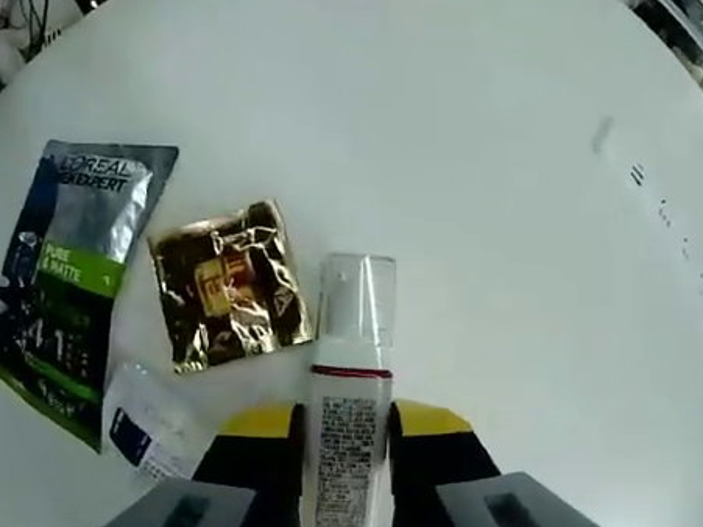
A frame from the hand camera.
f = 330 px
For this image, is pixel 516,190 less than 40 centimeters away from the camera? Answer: Yes
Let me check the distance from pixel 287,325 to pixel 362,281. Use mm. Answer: 40 millimeters
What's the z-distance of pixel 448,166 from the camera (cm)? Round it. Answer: 16 centimeters
